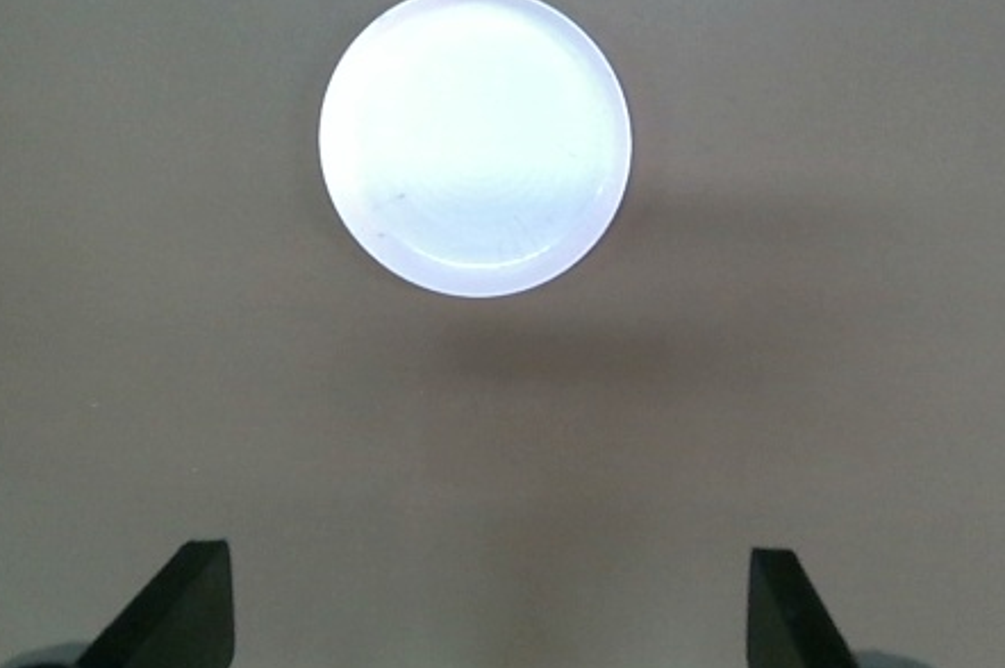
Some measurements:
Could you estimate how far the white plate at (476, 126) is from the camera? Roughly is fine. Depth: 21 inches.
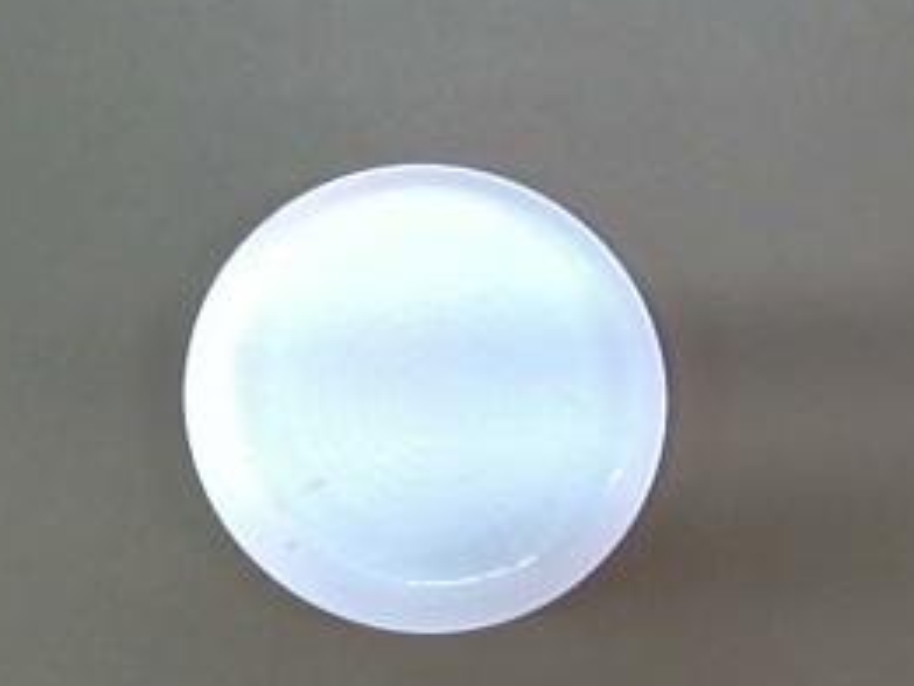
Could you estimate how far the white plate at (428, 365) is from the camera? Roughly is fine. Depth: 21 inches.
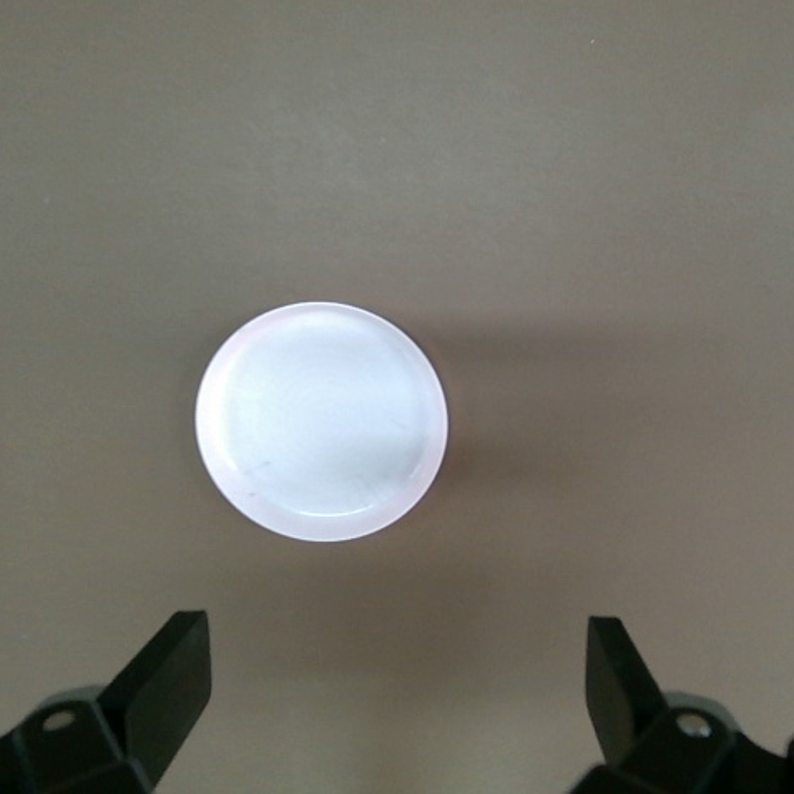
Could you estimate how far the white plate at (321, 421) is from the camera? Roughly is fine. Depth: 19 inches.
